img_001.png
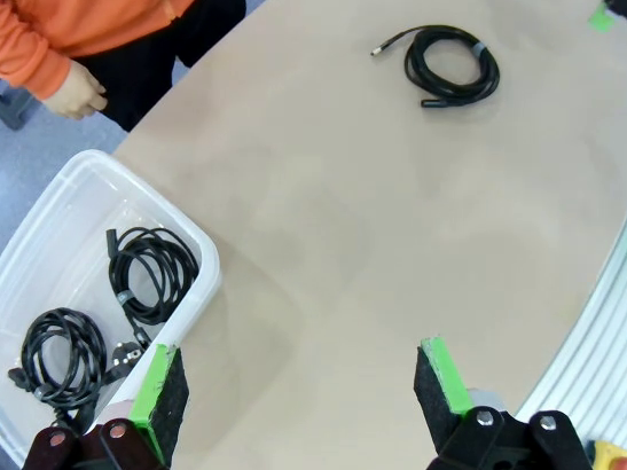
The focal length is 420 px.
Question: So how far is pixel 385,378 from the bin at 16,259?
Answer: 43.2 centimeters.

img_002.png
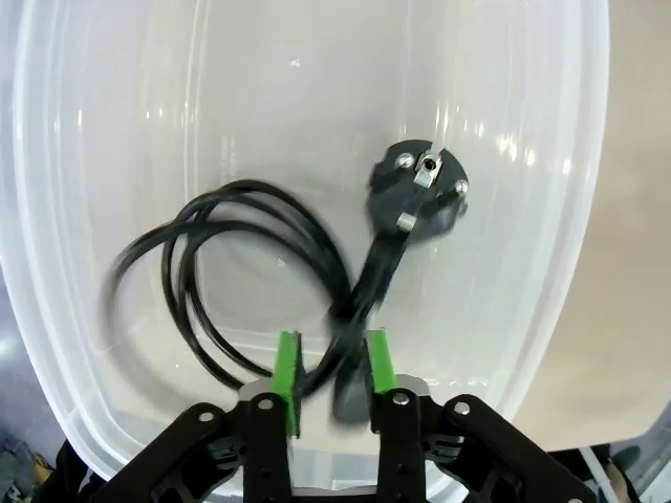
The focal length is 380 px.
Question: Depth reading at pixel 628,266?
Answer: 23.2 centimeters.

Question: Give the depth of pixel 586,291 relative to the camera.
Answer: 24.1 centimeters.

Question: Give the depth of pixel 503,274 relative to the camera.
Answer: 23.7 centimeters.

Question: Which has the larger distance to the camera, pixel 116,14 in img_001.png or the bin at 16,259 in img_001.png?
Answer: Pixel 116,14 in img_001.png.

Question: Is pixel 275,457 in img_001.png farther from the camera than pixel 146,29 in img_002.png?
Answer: Yes.

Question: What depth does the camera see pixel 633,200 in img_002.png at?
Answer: 21.2 centimeters.

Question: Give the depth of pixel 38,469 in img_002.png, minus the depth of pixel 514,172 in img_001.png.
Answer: 104.7 centimeters.

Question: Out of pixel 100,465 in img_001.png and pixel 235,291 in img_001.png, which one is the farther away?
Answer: Pixel 235,291 in img_001.png.

